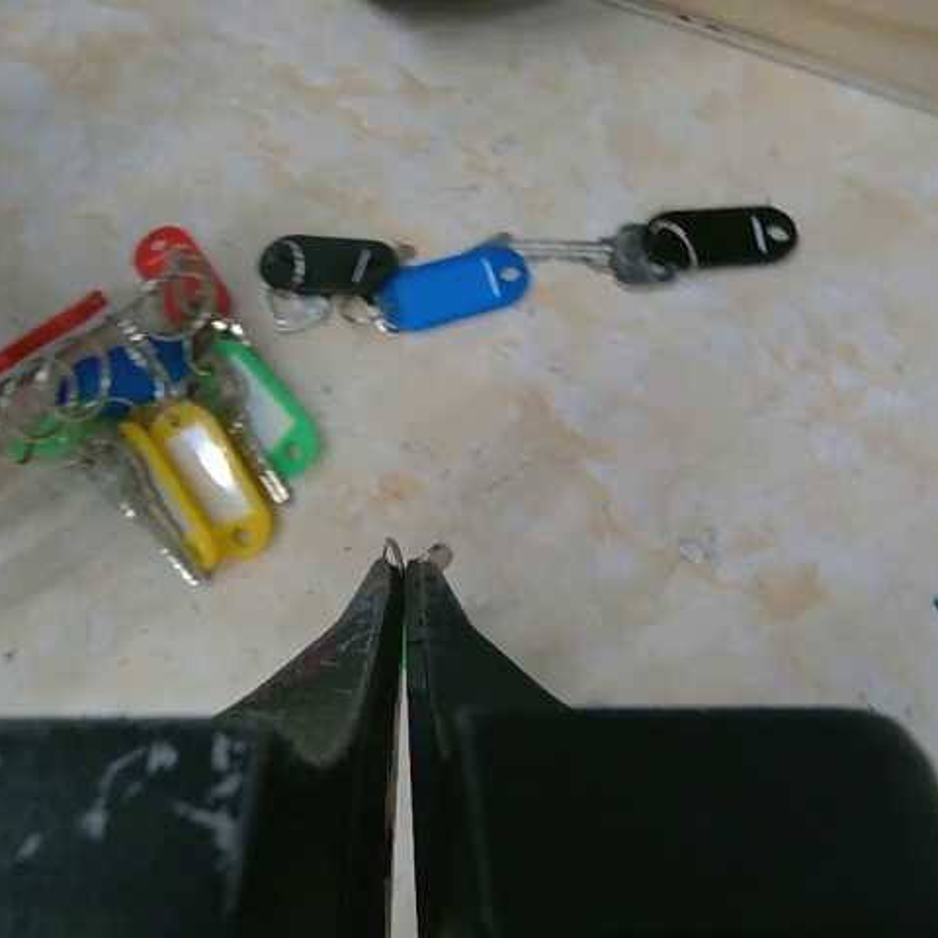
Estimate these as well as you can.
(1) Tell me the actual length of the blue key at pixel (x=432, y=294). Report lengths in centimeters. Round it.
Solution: roughly 5 centimeters
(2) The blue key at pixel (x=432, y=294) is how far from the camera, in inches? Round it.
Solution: roughly 10 inches
